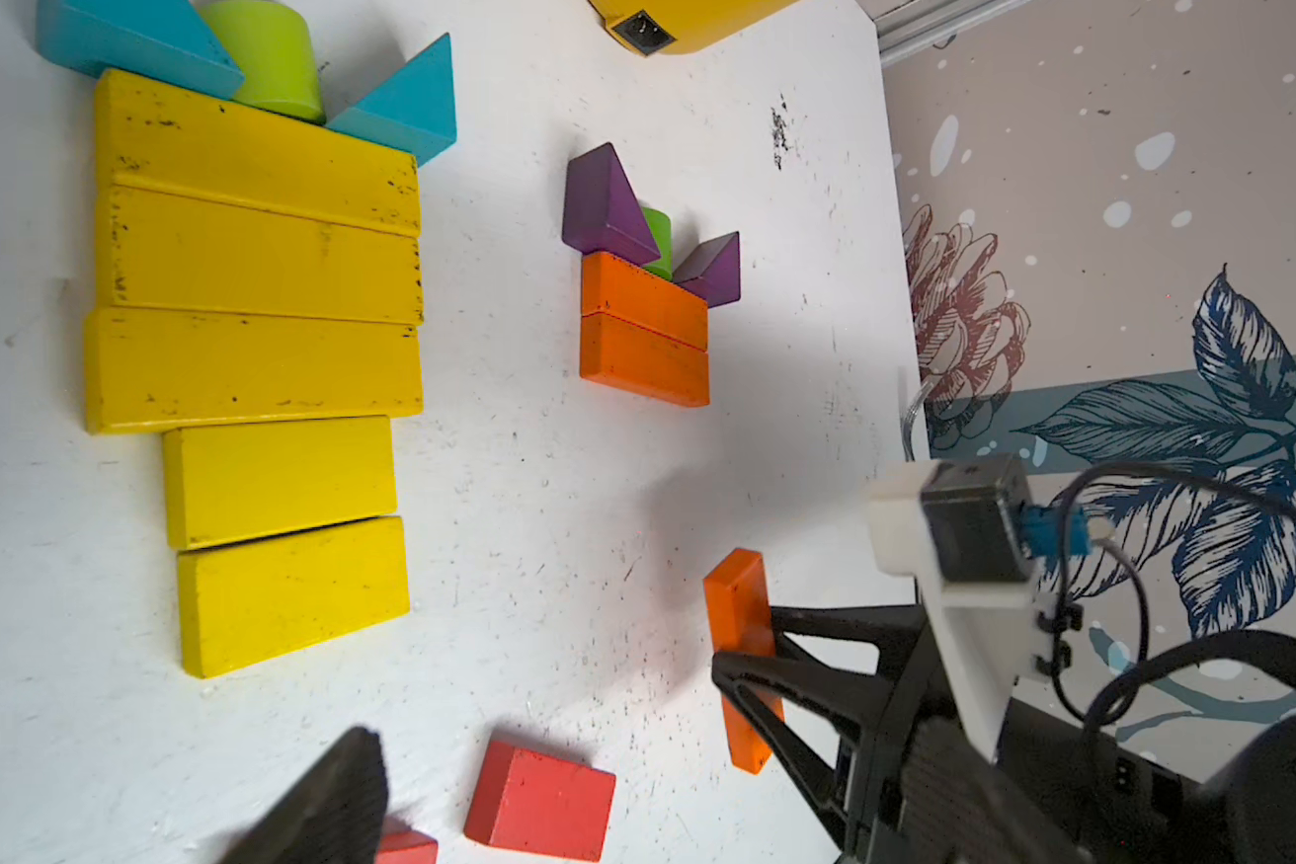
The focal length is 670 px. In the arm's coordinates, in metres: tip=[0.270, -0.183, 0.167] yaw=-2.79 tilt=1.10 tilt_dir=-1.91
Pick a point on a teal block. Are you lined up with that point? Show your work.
Teal block: pixel (119, 16)
Where the gripper would land if it went straight down: (240, 676)
Gap right in the image ≈ -0.059 m
Gap up in the image ≈ 0.148 m
Image right, in the arm's axes = (cos(yaw), sin(yaw)) = (cos(-2.79), sin(-2.79)) = (-0.939, -0.344)
Image up, in the arm's axes = (-sin(yaw), cos(yaw)) = (0.344, -0.939)
Move = gap right · image right + gap up · image up = -0.059 · (-0.939, -0.344) + 0.148 · (0.344, -0.939) = (0.106, -0.119) m
Goal = tip + move = (0.270, -0.183) + (0.106, -0.119) = (0.376, -0.302) m
Distance to move = √(0.106² + (-0.119)²) = 0.159 m
Lined up (within 0.02 m)? 0.159 ≥ 0.02, so no
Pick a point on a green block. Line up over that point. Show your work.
Green block: pixel (659, 268)
Where the gripper would land if it went straight down: (240, 676)
Gap right in the image ≈ 0.174 m
Gap up in the image ≈ 0.174 m
Image right, in the arm's axes = (cos(yaw), sin(yaw)) = (cos(-2.79), sin(-2.79)) = (-0.939, -0.344)
Image up, in the arm's axes = (-sin(yaw), cos(yaw)) = (0.344, -0.939)
Move = gap right · image right + gap up · image up = 0.174 · (-0.939, -0.344) + 0.174 · (0.344, -0.939) = (-0.104, -0.223) m
Goal = tip + move = (0.270, -0.183) + (-0.104, -0.223) = (0.166, -0.406) m
Distance to move = √((-0.104)² + (-0.223)²) = 0.246 m
Lined up already (within 0.02 m)? 0.246 ≥ 0.02, so no
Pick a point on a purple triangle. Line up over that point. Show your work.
Purple triangle: pixel (606, 226)
Where the gripper would land if it went straight down: (240, 676)
Gap right in the image ≈ 0.120 m
Gap up in the image ≈ 0.169 m
Image right, in the arm's axes = (cos(yaw), sin(yaw)) = (cos(-2.79), sin(-2.79)) = (-0.939, -0.344)
Image up, in the arm's axes = (-sin(yaw), cos(yaw)) = (0.344, -0.939)
Move = gap right · image right + gap up · image up = 0.120 · (-0.939, -0.344) + 0.169 · (0.344, -0.939) = (-0.055, -0.200) m
Goal = tip + move = (0.270, -0.183) + (-0.055, -0.200) = (0.215, -0.383) m
Distance to move = √((-0.055)² + (-0.200)²) = 0.207 m
Lined up already (within 0.02 m)? 0.207 ≥ 0.02, so no
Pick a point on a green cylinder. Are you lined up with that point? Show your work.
Green cylinder: pixel (264, 37)
Where the gripper would land if it went straight down: (240, 676)
Gap right in the image ≈ -0.024 m (measured in the arm's xy plane; from this camera angle, the point appears right of the landing spot)
Gap up in the image ≈ 0.174 m
Image right, in the arm's axes = (cos(yaw), sin(yaw)) = (cos(-2.79), sin(-2.79)) = (-0.939, -0.344)
Image up, in the arm's axes = (-sin(yaw), cos(yaw)) = (0.344, -0.939)
Move = gap right · image right + gap up · image up = -0.024 · (-0.939, -0.344) + 0.174 · (0.344, -0.939) = (0.082, -0.155) m
Goal = tip + move = (0.270, -0.183) + (0.082, -0.155) = (0.352, -0.338) m
Distance to move = √(0.082² + (-0.155)²) = 0.175 m
Lined up (within 0.02 m)? 0.175 ≥ 0.02, so no
